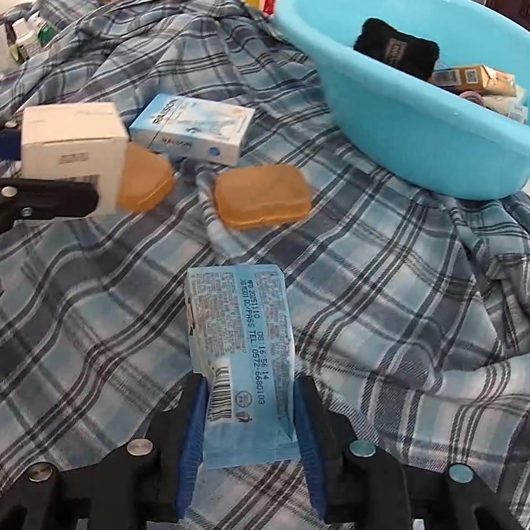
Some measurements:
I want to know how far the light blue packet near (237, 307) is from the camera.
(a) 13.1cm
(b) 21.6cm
(a)
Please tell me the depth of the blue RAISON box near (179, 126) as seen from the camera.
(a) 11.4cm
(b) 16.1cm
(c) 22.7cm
(c)
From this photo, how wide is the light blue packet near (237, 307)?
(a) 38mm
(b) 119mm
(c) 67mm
(a)
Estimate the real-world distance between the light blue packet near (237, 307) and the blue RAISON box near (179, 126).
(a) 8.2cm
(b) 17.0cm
(b)
